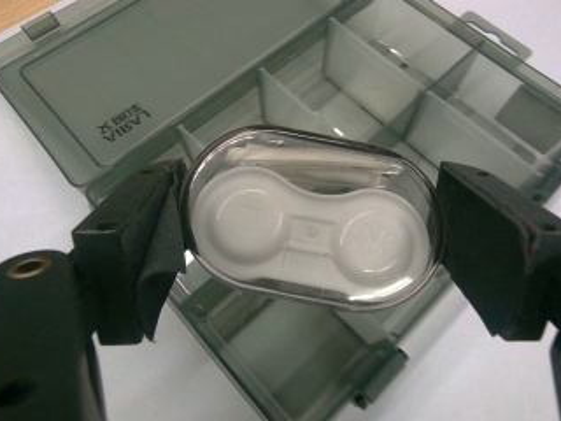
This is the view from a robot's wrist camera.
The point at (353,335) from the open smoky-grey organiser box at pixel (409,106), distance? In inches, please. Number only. 4.3
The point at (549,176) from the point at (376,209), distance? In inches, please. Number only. 5.2
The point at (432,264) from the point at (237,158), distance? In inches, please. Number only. 1.9
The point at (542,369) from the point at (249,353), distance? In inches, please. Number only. 5.2
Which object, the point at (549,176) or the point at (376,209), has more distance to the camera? point at (549,176)
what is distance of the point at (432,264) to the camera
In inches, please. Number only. 3.1
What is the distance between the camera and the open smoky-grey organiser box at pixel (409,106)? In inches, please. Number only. 6.8
